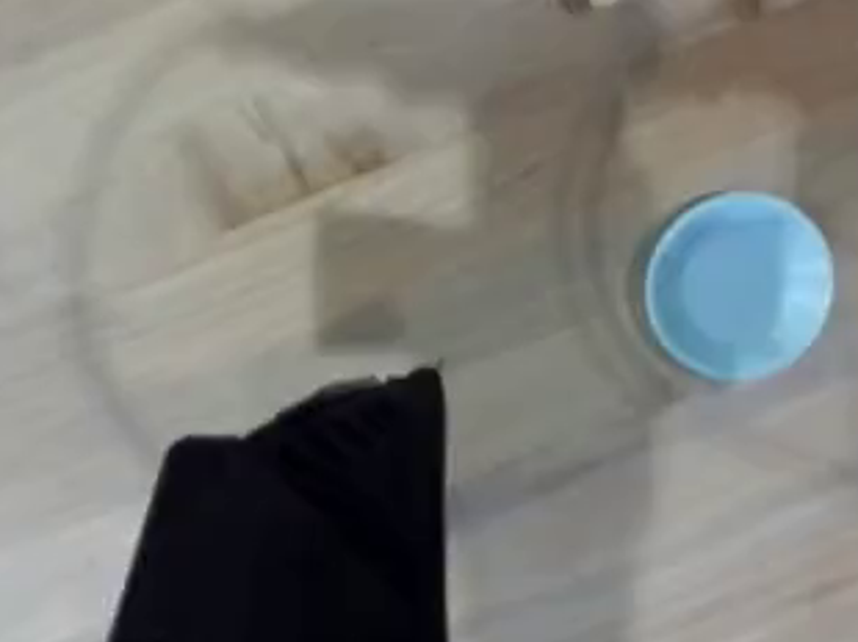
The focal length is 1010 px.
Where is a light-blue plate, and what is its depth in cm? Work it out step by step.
Location: (737, 280)
Opposite edges: (643, 287), (831, 287)
Size in the image = 831 - 643 = 188 px
Actual size ≈ 8.0 cm
Depth = focal length * actual size / size in the image = 1010 * 8.0 / 188 = 43.0 cm
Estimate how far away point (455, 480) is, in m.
0.435
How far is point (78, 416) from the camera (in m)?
0.421
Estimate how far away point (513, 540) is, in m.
0.442
